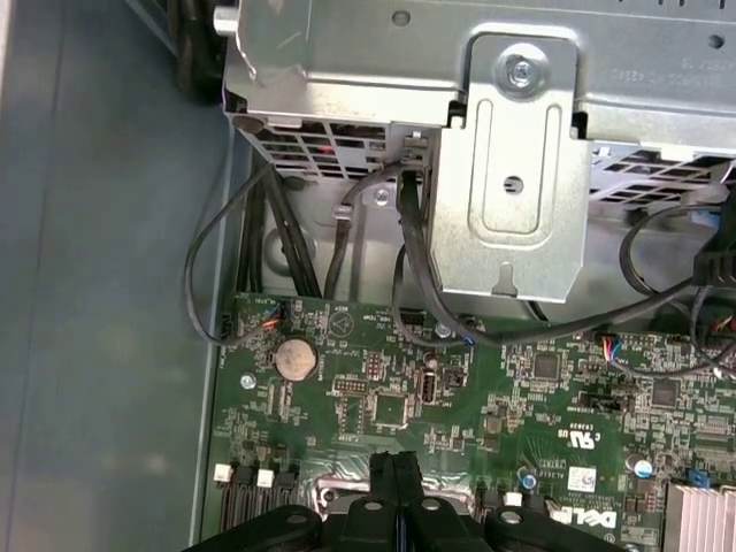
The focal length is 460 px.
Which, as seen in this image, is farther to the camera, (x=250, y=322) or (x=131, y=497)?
(x=250, y=322)

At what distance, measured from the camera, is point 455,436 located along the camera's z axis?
0.22m

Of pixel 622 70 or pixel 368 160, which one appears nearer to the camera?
pixel 622 70

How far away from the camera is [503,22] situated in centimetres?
14.5

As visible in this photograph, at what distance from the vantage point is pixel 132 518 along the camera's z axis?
165 mm

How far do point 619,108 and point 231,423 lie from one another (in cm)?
21.3

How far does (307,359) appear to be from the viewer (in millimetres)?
222

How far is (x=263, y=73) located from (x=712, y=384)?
0.24 meters

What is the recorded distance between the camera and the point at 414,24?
0.15 meters

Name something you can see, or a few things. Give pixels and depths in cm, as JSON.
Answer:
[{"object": "motherboard", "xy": [496, 397], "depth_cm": 22.4}]

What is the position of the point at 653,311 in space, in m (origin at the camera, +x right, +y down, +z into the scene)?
(0.148, 0.016, 0.233)

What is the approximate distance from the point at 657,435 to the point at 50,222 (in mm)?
261

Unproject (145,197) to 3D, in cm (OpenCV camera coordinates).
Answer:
(-7.5, -2.9, 15.5)

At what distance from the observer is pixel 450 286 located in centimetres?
14.5

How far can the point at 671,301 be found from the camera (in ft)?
0.71

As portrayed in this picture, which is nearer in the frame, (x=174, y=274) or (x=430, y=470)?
(x=174, y=274)

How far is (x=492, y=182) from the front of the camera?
0.475 feet

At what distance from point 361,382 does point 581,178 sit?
13.7 cm
